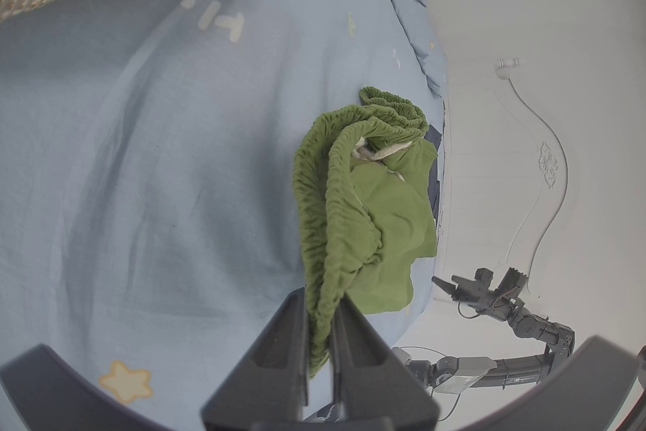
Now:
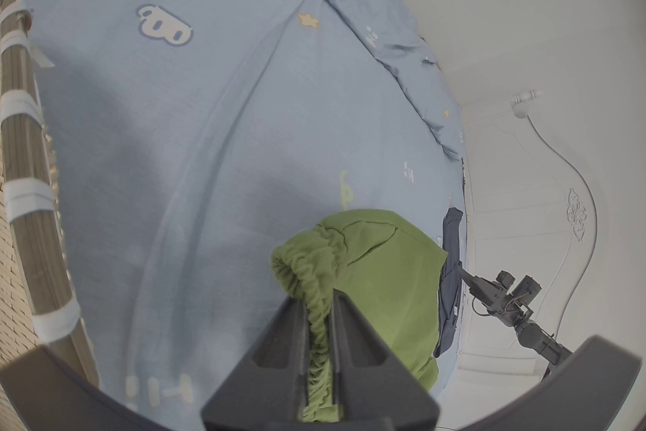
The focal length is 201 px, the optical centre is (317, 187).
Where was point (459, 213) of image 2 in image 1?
[439, 136]
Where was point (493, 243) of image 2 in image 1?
[468, 181]
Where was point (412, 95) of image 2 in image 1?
[402, 18]
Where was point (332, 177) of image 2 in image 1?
[343, 7]
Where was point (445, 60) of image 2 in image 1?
[438, 24]
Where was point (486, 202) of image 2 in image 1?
[463, 145]
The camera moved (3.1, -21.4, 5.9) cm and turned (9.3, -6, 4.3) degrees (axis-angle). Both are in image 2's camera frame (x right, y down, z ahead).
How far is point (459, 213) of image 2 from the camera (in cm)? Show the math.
Same point in image 1: (439, 136)
Lens distortion: too large to triangulate
Depth ≈ 59.1 cm
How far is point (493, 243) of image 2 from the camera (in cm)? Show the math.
Same point in image 1: (468, 181)
Lens distortion: too large to triangulate
Depth ≈ 71.6 cm
